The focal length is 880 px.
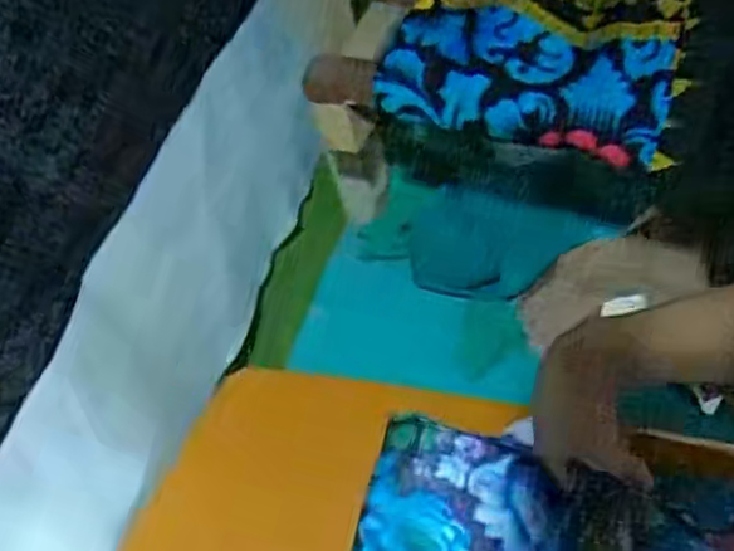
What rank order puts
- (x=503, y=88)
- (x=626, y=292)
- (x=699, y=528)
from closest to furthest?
1. (x=699, y=528)
2. (x=503, y=88)
3. (x=626, y=292)

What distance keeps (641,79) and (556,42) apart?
2.98 inches

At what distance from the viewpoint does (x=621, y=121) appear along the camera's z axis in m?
0.611

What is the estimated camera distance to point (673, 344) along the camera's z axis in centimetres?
45.8

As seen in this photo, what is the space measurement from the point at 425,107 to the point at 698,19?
216 millimetres

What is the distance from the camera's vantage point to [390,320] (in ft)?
3.014

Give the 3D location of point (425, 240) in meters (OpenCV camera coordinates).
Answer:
(0.062, -0.036, 0.902)

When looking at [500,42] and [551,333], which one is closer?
[500,42]

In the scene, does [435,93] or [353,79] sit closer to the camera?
[435,93]

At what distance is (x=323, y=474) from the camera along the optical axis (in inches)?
34.75

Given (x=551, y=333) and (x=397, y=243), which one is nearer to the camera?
(x=551, y=333)

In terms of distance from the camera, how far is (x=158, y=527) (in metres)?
0.869

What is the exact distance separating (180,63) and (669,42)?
0.377 metres

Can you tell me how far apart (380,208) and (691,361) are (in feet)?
1.678

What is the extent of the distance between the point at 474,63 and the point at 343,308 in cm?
34.8

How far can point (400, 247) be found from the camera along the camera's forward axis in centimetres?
90.0

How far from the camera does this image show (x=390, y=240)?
0.902m

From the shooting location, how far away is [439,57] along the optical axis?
0.660 m

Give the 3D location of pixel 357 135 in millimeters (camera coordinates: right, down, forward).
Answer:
(-6, -120, 758)

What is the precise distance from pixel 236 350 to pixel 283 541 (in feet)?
0.651

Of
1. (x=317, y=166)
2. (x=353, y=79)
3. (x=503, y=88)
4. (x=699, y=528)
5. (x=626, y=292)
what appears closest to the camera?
(x=699, y=528)

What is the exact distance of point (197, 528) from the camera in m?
0.877

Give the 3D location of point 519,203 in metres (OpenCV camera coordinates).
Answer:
(0.158, -0.075, 0.891)
